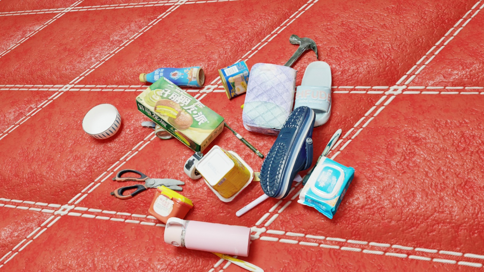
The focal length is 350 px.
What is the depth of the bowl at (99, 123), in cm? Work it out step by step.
Opposite edges: (82, 121), (121, 121)
True size parallel to the image plane ≈ 12.3 cm
Size in pixels = 121 - 82 = 39 px
Distance = focal length · true size / size in pixels = 350 · 12.3 / 39 = 110.4 cm
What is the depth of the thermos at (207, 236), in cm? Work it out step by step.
Opposite edges: (164, 230), (250, 242)
True size parallel to the image plane ≈ 20.0 cm
Size in pixels = √((250 - 164)² + (242 - 230)²) = 87 px
Distance = focal length · true size / size in pixels = 350 · 20.0 / 87 = 80.5 cm
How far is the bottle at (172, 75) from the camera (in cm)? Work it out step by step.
Opposite edges: (139, 76), (204, 76)
True size parallel to the image plane ≈ 21.5 cm
Size in pixels = 204 - 139 = 65 px
Distance = focal length · true size / size in pixels = 350 · 21.5 / 65 = 115.8 cm
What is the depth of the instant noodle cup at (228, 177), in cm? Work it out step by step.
Opposite edges: (206, 153), (242, 189)
True size parallel to the image plane ≈ 12.7 cm
Size in pixels = √((242 - 206)² + (189 - 153)²) = 51 px
Distance = focal length · true size / size in pixels = 350 · 12.7 / 51 = 87.2 cm
